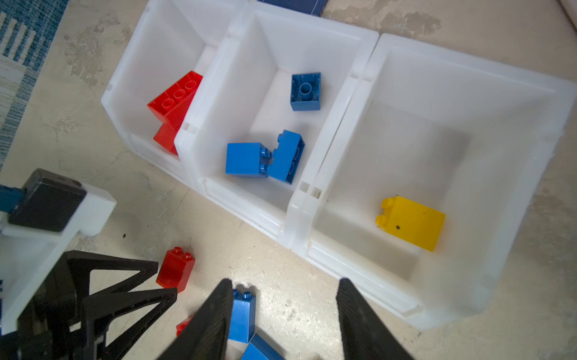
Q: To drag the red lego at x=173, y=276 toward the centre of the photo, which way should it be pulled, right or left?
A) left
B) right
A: B
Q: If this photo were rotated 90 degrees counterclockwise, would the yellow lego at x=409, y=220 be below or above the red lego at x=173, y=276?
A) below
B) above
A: B
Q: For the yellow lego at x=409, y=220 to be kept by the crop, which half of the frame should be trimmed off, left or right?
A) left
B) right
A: A
